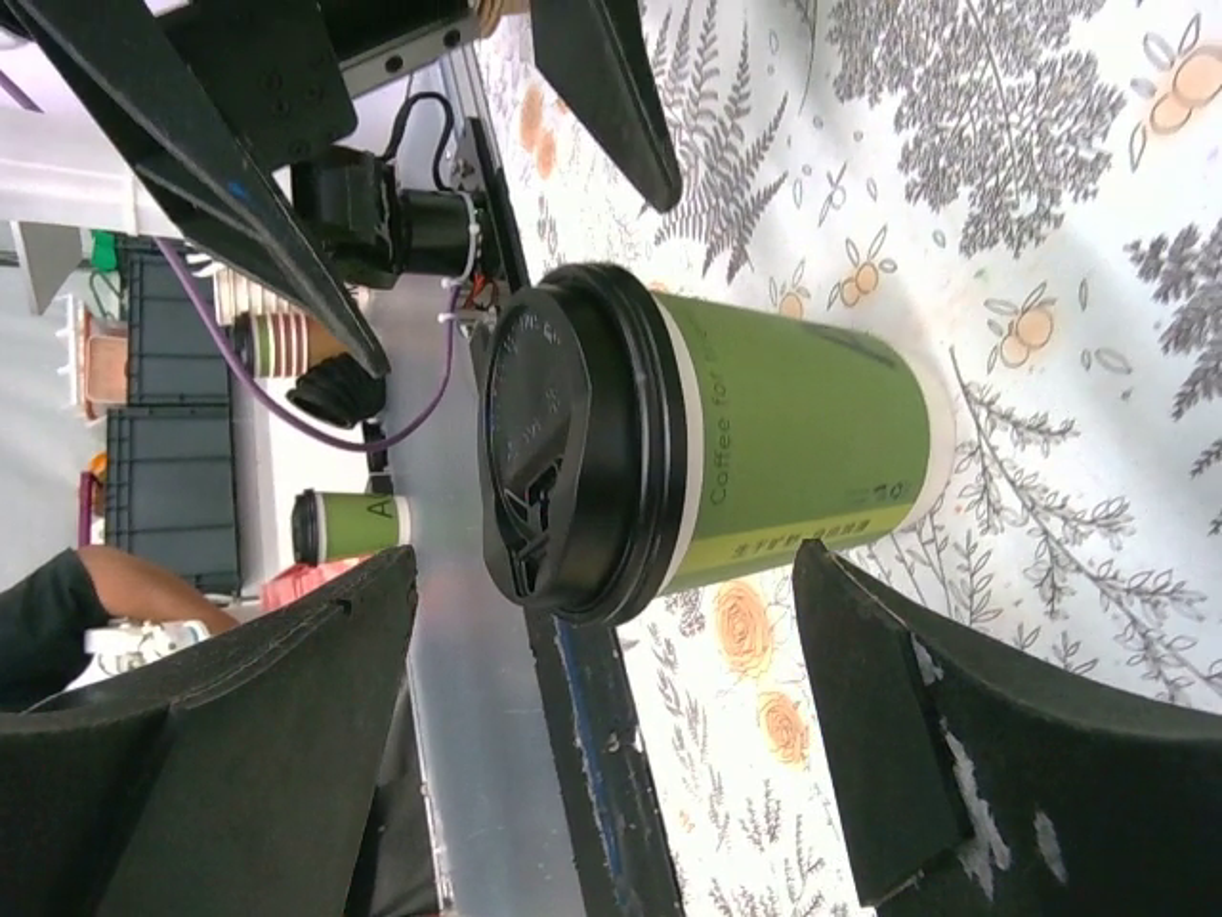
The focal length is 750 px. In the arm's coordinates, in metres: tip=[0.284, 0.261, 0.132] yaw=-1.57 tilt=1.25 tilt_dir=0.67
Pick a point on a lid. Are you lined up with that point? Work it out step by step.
Lid: at (583, 453)
Going straight down, the gripper lands at: (661, 558)
Error right in the image ≈ -0.003 m
Error up in the image ≈ 0.022 m
Image right, in the arm's axes = (cos(yaw), sin(yaw)) = (cos(-1.57), sin(-1.57)) = (0.001, -1.000)
Image up, in the arm's axes = (-sin(yaw), cos(yaw)) = (1.000, 0.001)
Move = error right * image right + error up * image up = -0.003 * (0.001, -1.000) + 0.022 * (1.000, 0.001) = (0.022, 0.003) m
Goal = tip + move = (0.284, 0.261) + (0.022, 0.003) = (0.306, 0.264) m
Length of the move = sqrt(0.022^2 + 0.003^2) = 0.022 m
Lined up (within 0.02 m)? 0.022 >= 0.02, so no
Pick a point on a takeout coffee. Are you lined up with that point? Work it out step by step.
Takeout coffee: at (673, 440)
Going straight down, the gripper lands at: (661, 558)
Error right in the image ≈ 0.004 m
Error up in the image ≈ 0.025 m
Image right, in the arm's axes = (cos(yaw), sin(yaw)) = (cos(-1.57), sin(-1.57)) = (0.001, -1.000)
Image up, in the arm's axes = (-sin(yaw), cos(yaw)) = (1.000, 0.001)
Move = error right * image right + error up * image up = 0.004 * (0.001, -1.000) + 0.025 * (1.000, 0.001) = (0.025, -0.004) m
Goal = tip + move = (0.284, 0.261) + (0.025, -0.004) = (0.309, 0.257) m
Length of the move = sqrt(0.025^2 + (-0.004)^2) = 0.025 m
Lined up (within 0.02 m)? 0.025 >= 0.02, so no
